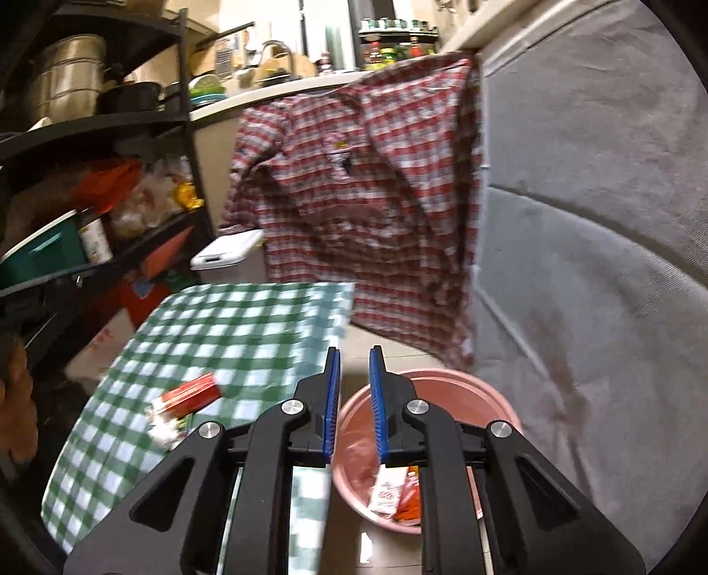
the pink basin at (x=425, y=389) to the red carton at (x=192, y=392) dist: 34.4 cm
the checked worktop at (x=212, y=319) to the surface at (x=132, y=189) dist: 53.0 cm
the surface at (x=148, y=365) to the surface at (x=359, y=101) dist: 73.3 cm
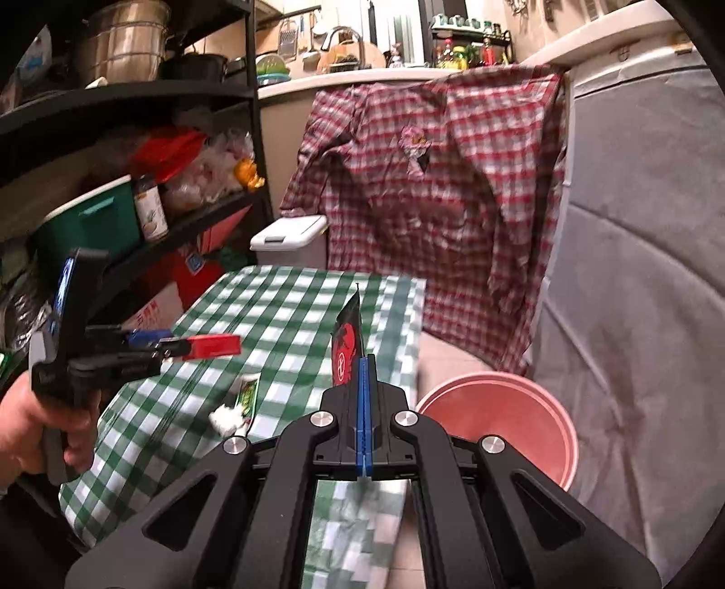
the surface at (x=188, y=234) to the pink bin at (x=498, y=422) dist: 76.7 cm
the surface at (x=313, y=444) to the green packet at (x=238, y=403) dist: 31.6 cm
the surface at (x=431, y=159) to the carton at (x=213, y=345) dist: 64.0 cm
